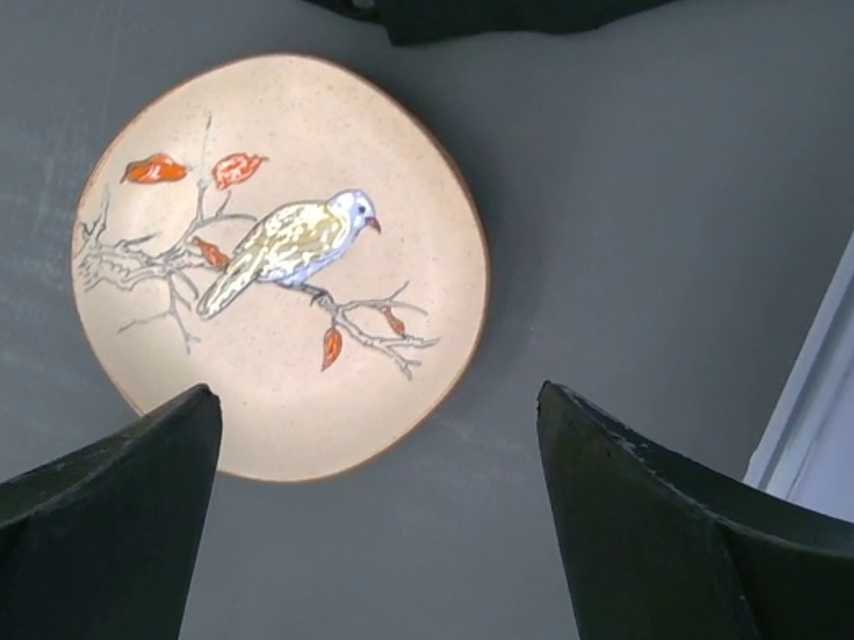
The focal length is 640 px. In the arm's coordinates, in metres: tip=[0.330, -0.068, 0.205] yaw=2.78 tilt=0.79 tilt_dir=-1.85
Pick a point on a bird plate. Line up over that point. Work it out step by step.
Bird plate: pixel (280, 267)
Where the gripper would land: (409, 325)
Offset right in the picture ~ -0.065 m
Offset up in the picture ~ 0.028 m
Picture right, in the arm's axes = (cos(yaw), sin(yaw)) = (cos(2.78), sin(2.78)) = (-0.935, 0.354)
Picture up, in the arm's axes = (-sin(yaw), cos(yaw)) = (-0.354, -0.935)
Move = offset right * picture right + offset up * picture up = -0.065 * (-0.935, 0.354) + 0.028 * (-0.354, -0.935) = (0.051, -0.049) m
Goal = tip + move = (0.330, -0.068) + (0.051, -0.049) = (0.381, -0.117) m
Distance to move = sqrt(0.051**2 + (-0.049)**2) = 0.071 m
Lined up already (within 0.02 m)? 0.071 >= 0.02, so no
